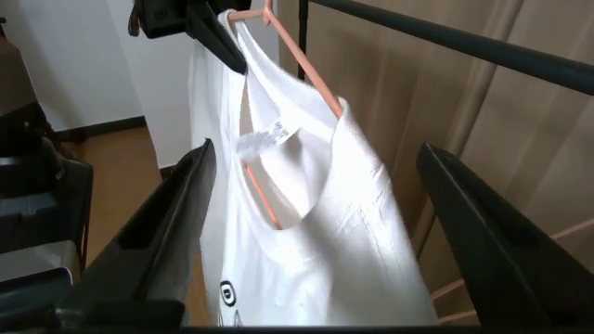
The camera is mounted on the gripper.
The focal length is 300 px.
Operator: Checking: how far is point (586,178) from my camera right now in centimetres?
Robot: Around 56.3 centimetres.
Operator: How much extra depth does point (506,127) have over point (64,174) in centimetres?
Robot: Looks like 14.2 centimetres.
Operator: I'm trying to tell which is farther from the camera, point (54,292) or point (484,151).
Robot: Point (484,151) is further.
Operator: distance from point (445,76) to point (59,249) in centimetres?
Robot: Close to 84.3 centimetres.
